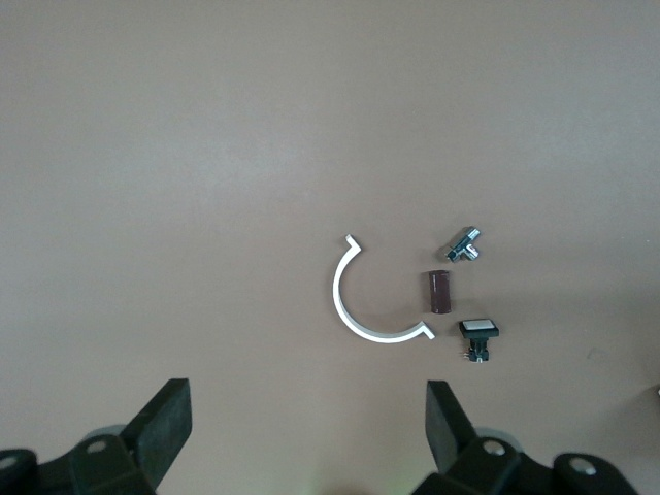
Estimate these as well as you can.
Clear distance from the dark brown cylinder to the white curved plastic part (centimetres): 2
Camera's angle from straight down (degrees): 9
